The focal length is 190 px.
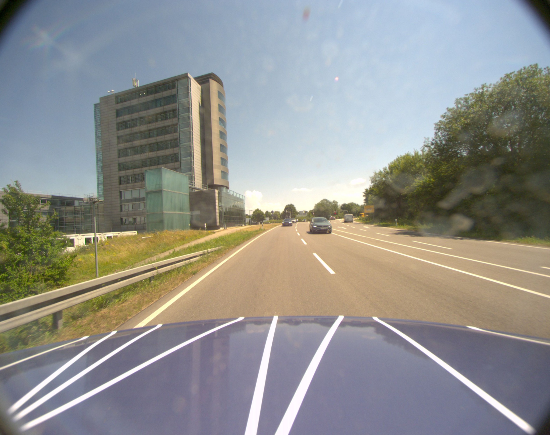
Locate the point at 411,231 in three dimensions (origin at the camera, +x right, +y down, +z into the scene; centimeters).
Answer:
(1378, 120, 1957)

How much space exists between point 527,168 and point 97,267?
3119cm

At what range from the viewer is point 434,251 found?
29.1 ft

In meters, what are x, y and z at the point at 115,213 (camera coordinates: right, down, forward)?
(-41.87, -1.49, 50.28)

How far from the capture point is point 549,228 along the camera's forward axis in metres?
12.5

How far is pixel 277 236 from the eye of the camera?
17787mm

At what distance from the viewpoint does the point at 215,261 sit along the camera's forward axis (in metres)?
7.79

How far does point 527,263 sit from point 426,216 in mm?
25608

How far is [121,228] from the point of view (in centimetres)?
4973

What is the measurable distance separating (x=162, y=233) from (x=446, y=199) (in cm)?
3551

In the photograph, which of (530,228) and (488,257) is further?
(530,228)

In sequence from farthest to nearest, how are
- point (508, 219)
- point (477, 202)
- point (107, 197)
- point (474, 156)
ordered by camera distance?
point (107, 197), point (477, 202), point (474, 156), point (508, 219)

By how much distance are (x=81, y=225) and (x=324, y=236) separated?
226 feet

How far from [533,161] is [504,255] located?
434 inches

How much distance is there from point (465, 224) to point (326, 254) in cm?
1852

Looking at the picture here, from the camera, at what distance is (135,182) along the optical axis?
48582mm

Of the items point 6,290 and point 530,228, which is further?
point 530,228

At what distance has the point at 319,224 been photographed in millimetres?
19247

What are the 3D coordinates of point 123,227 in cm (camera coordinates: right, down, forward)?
(-3911, 202, 4955)

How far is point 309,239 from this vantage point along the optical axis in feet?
48.7

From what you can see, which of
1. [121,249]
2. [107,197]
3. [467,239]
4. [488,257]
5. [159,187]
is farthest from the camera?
[107,197]

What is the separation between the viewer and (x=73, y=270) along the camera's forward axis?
45.2 ft
